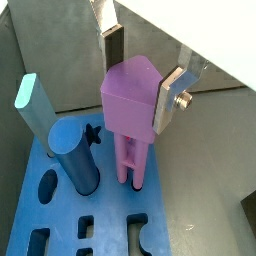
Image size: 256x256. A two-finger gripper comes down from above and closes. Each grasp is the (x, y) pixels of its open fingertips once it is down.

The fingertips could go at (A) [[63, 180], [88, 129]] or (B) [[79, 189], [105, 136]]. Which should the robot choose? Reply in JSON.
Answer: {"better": "A", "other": "slips"}

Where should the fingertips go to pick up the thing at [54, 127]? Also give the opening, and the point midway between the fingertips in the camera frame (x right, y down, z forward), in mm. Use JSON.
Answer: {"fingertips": [[51, 170], [94, 135]], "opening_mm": 62, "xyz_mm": [-67, 23, 205]}

